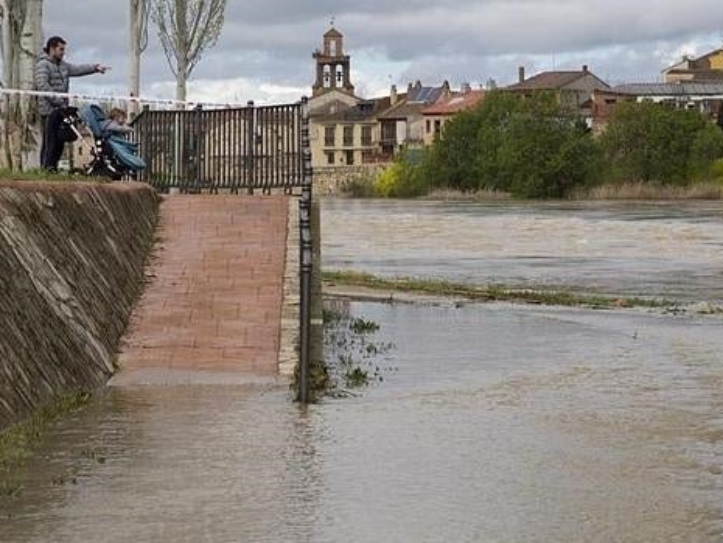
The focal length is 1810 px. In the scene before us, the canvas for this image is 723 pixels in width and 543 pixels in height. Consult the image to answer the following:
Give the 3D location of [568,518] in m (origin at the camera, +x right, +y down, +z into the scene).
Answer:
(1.04, 1.25, 9.14)

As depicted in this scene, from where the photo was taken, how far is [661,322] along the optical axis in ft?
75.7

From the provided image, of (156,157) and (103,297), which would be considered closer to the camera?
(103,297)

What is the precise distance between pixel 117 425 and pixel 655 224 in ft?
183

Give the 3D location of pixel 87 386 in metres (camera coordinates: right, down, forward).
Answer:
(-2.02, 0.85, 13.41)

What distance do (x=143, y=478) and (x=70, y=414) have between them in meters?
2.35

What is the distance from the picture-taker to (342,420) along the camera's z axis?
41.4 ft

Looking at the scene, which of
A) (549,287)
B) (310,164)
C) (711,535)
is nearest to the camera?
(711,535)

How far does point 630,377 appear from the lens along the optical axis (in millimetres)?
15817

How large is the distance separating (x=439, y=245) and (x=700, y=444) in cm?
4200

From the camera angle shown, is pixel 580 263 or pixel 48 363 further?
pixel 580 263

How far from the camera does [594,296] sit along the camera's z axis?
1188 inches

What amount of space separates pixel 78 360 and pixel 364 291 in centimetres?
1625

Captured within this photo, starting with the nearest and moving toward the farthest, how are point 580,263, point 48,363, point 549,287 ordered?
point 48,363 → point 549,287 → point 580,263

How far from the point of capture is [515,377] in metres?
15.7

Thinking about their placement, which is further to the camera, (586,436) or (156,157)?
(156,157)

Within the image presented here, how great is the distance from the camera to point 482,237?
191 feet

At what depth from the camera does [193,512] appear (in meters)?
9.12

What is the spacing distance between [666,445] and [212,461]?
9.84 ft

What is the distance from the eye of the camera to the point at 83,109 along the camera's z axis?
22.0m

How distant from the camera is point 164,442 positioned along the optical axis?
11.3 meters

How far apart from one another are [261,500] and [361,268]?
3097 centimetres

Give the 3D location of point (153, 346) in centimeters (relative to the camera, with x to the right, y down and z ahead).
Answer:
(-172, 61, 1495)
